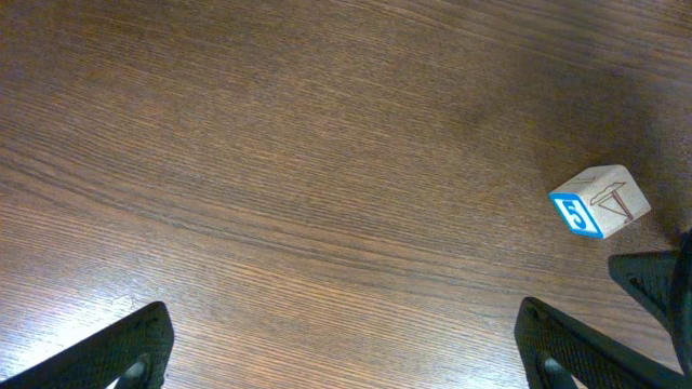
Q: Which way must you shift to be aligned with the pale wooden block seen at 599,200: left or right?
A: Right.
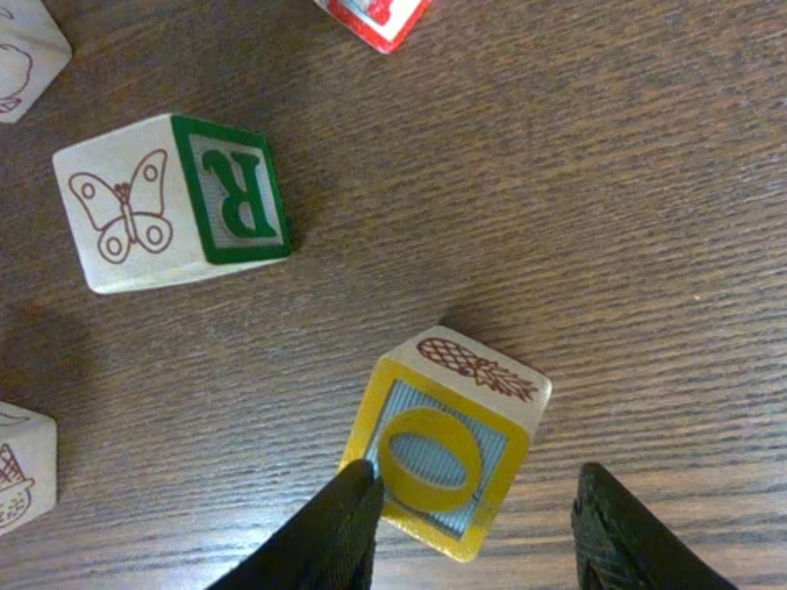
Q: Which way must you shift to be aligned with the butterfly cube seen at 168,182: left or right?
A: Left.
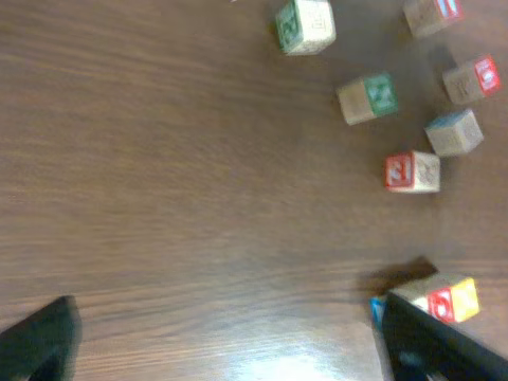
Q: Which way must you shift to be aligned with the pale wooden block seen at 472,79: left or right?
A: Right.
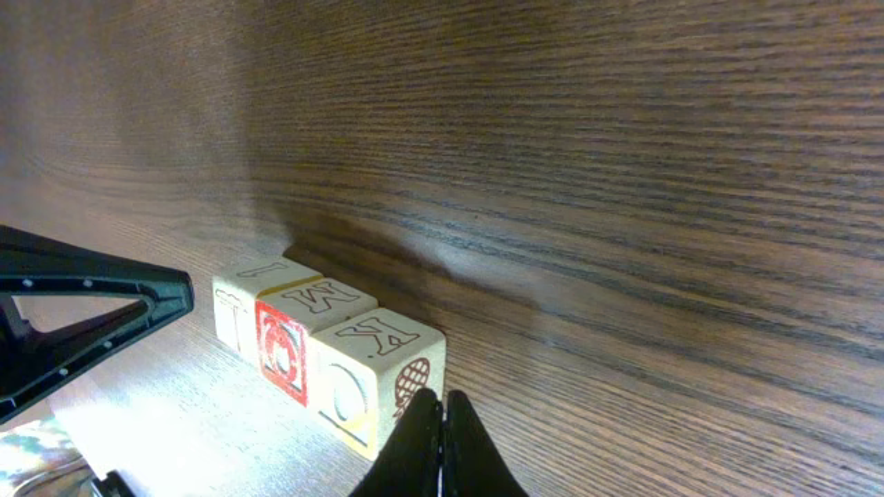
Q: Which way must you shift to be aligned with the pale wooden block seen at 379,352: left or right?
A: Left.
